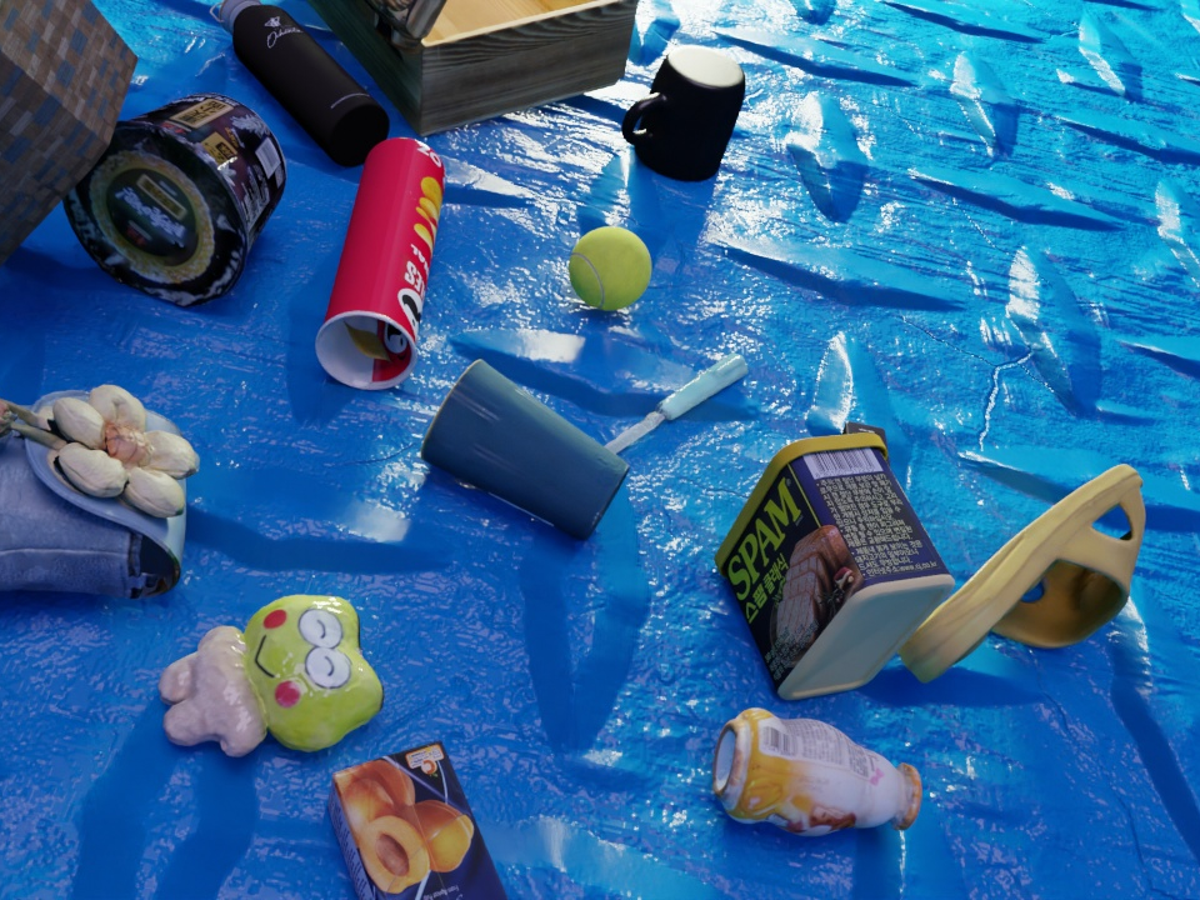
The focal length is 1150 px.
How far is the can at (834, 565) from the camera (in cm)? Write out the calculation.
Edge pixels: (775, 455), (881, 669)
Physical span ≈ 14.4 cm
Apparent span = √((881 - 775)² + (669 - 455)²) = 239 px
Distance from the camera = focal length · physical span / apparent span = 1150 · 14.4 / 239 = 69.3 cm
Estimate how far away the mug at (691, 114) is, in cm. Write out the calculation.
Edge pixels: (707, 48), (659, 174)
Physical span ≈ 12.4 cm
Apparent span = √((707 - 659)² + (174 - 48)²) = 135 px
Distance from the camera = focal length · physical span / apparent span = 1150 · 12.4 / 135 = 105.6 cm
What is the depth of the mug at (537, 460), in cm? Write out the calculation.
Edge pixels: (443, 401), (611, 502)
Physical span ≈ 12.8 cm
Apparent span = √((611 - 443)² + (502 - 401)²) = 196 px
Distance from the camera = focal length · physical span / apparent span = 1150 · 12.8 / 196 = 75.1 cm
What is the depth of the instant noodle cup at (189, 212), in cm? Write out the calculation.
Edge pixels: (246, 106), (120, 281)
Physical span ≈ 15.6 cm
Apparent span = √((246 - 120)² + (281 - 106)²) = 216 px
Distance from the camera = focal length · physical span / apparent span = 1150 · 15.6 / 216 = 83.1 cm
